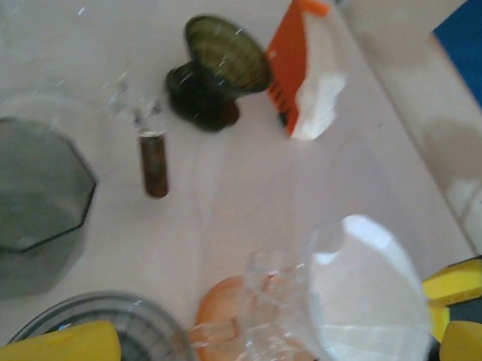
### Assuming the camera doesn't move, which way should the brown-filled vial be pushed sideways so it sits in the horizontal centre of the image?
right

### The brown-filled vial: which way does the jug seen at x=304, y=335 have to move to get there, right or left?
left

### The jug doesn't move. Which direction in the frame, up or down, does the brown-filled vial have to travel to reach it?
down

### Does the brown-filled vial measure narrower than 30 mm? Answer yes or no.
yes

